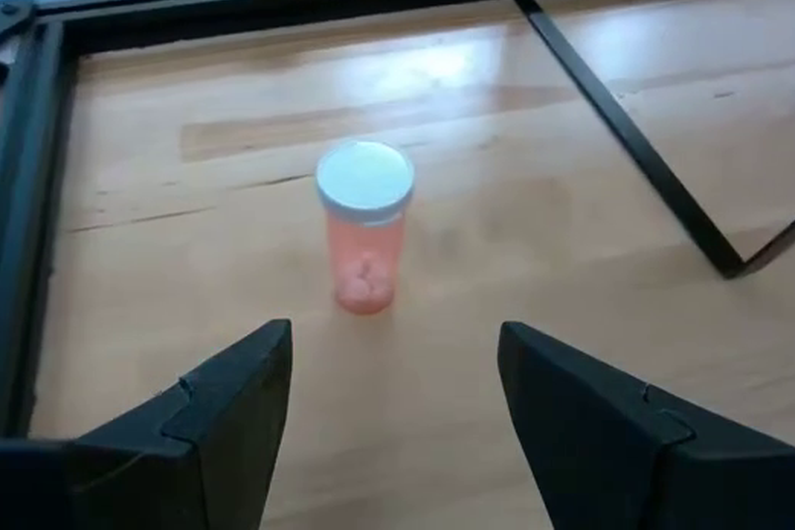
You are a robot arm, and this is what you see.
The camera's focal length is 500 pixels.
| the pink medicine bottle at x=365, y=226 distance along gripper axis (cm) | 2.8 |
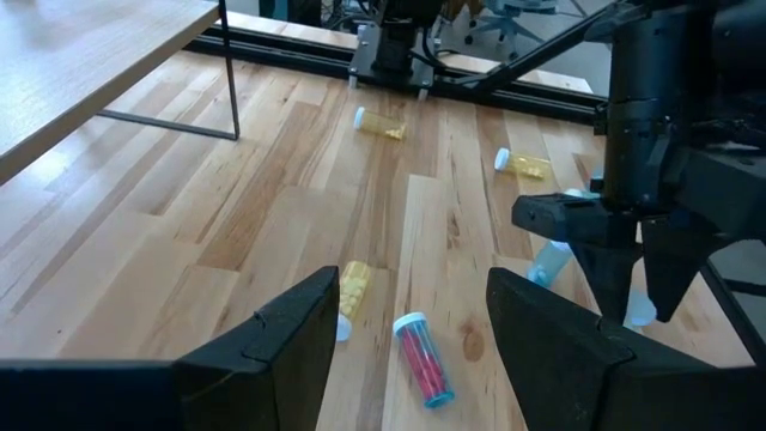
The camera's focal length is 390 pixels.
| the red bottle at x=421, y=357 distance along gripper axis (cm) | 12.7 |
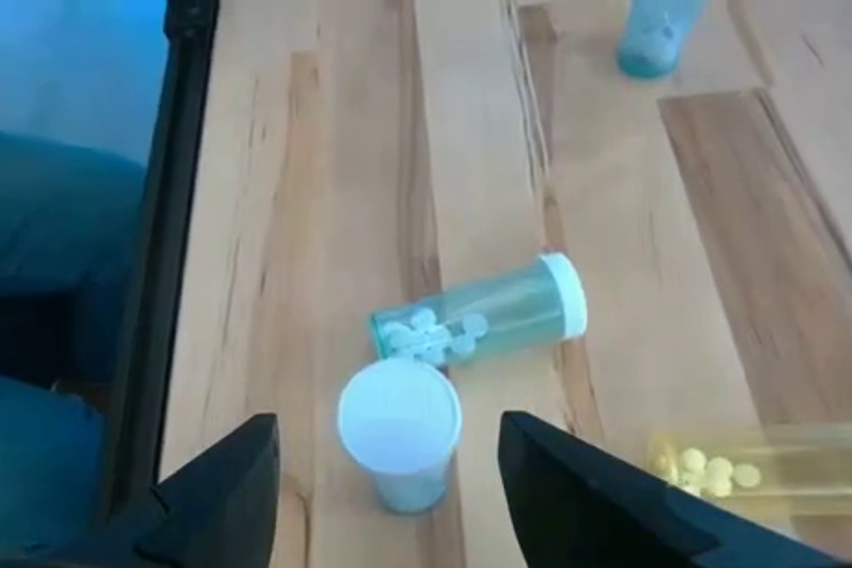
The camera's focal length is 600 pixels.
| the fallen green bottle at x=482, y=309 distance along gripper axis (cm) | 8.1 |
